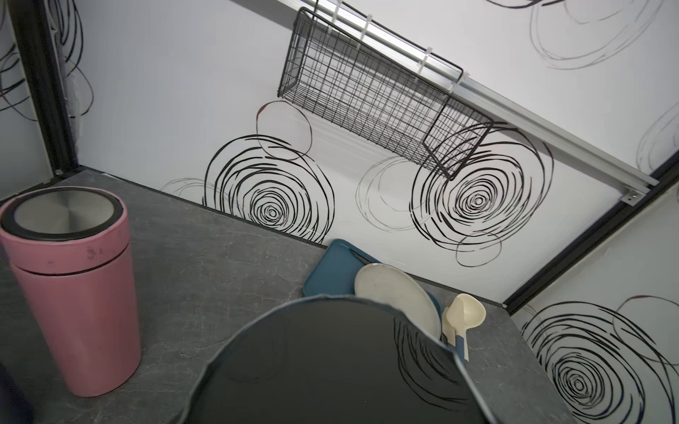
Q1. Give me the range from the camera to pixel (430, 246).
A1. 64.3 centimetres

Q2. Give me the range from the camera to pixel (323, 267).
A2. 53.4 centimetres

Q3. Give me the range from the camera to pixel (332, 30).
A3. 37.6 centimetres

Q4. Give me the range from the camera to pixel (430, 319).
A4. 51.8 centimetres

